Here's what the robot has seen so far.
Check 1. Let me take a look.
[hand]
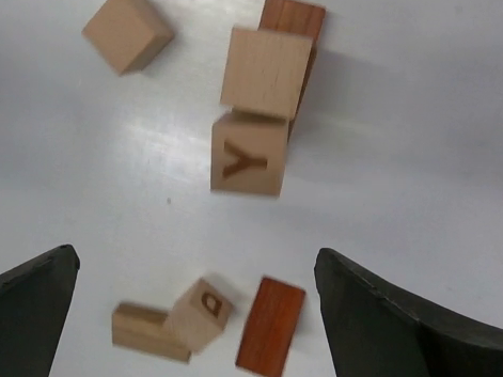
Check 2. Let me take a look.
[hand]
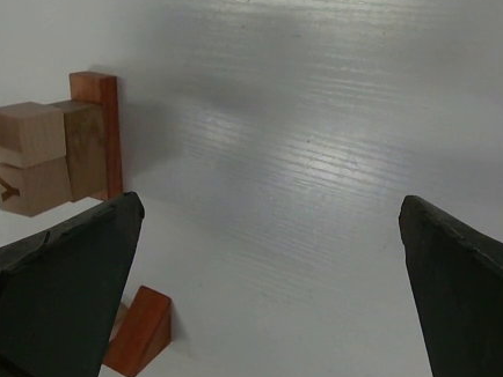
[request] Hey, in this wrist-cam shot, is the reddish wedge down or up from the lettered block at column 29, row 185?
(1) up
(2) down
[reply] 2
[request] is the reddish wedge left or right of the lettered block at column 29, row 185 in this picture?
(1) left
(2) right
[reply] 2
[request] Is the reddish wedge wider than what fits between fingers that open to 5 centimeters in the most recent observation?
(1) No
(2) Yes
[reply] 1
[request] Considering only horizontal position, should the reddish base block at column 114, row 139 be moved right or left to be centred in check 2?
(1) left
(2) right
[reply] 2
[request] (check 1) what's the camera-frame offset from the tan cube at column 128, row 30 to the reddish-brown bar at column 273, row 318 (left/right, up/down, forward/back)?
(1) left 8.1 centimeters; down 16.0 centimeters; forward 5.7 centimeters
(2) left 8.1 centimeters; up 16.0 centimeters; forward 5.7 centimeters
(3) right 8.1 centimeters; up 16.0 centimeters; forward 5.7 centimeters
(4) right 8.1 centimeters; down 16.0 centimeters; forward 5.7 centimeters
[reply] 4
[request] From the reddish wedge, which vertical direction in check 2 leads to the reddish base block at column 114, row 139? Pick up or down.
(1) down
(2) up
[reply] 2
